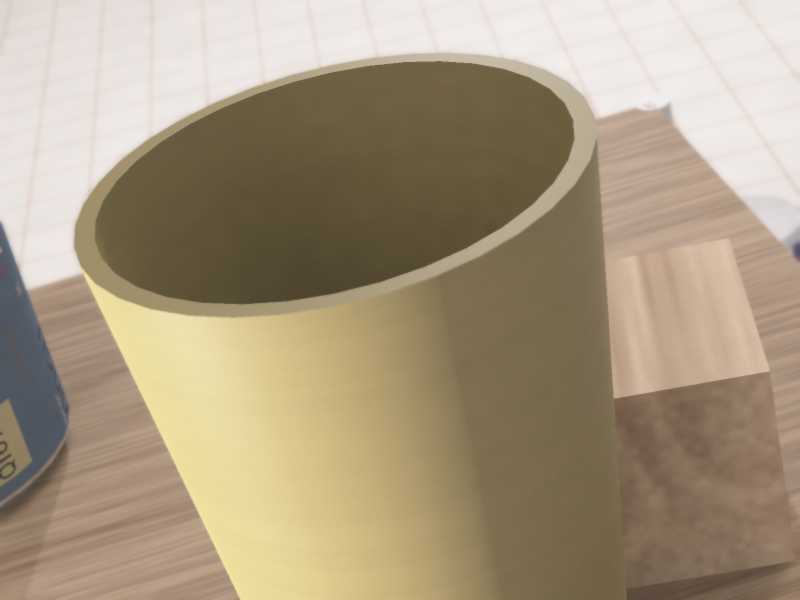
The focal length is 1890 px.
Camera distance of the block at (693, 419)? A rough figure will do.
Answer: The block at (693, 419) lies at roughly 32 centimetres from the camera.
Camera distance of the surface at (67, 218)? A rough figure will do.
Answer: The surface at (67, 218) lies at roughly 159 centimetres from the camera.
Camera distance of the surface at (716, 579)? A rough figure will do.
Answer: The surface at (716, 579) lies at roughly 33 centimetres from the camera.
